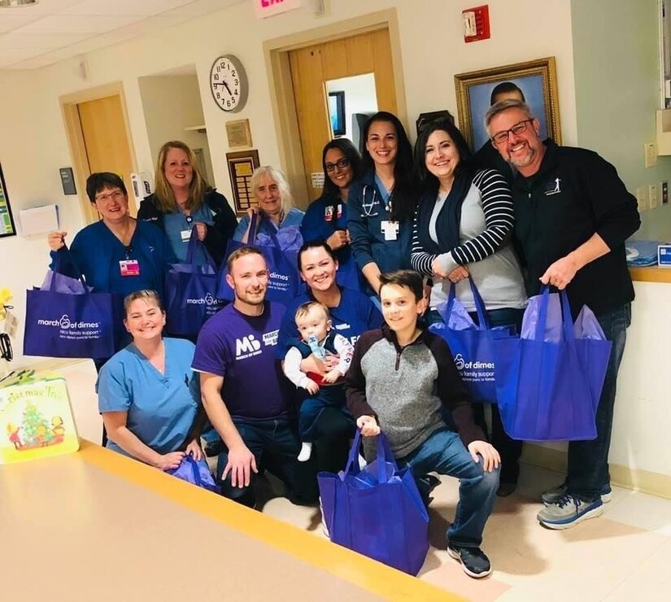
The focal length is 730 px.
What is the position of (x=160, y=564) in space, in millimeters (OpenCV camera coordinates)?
(-297, 447, 1234)

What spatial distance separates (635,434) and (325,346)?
1188mm

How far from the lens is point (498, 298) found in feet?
8.41

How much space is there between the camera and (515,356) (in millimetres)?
2307

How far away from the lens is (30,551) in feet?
4.38

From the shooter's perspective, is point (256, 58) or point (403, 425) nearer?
point (403, 425)

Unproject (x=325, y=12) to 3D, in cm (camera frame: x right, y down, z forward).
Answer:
(-4, -131, 330)

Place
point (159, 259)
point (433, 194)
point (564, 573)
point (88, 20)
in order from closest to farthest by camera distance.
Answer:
point (564, 573) → point (433, 194) → point (159, 259) → point (88, 20)

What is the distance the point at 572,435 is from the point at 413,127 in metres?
1.48

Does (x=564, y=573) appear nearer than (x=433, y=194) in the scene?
Yes

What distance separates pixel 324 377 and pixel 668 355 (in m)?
1.20

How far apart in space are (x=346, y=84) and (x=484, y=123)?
96 centimetres

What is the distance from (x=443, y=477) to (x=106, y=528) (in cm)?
187

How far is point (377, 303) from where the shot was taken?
111 inches

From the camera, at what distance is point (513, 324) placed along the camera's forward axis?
101 inches

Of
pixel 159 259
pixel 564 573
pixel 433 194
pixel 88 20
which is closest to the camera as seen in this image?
pixel 564 573

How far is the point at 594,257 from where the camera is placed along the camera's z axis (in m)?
2.31

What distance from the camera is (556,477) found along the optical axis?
2889 millimetres

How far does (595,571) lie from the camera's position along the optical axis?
2250mm

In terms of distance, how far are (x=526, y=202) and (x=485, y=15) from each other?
81 centimetres

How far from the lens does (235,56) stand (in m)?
3.83

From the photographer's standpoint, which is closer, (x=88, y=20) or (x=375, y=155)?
(x=375, y=155)

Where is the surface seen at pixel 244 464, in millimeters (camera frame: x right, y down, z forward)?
(-321, 576, 2564)
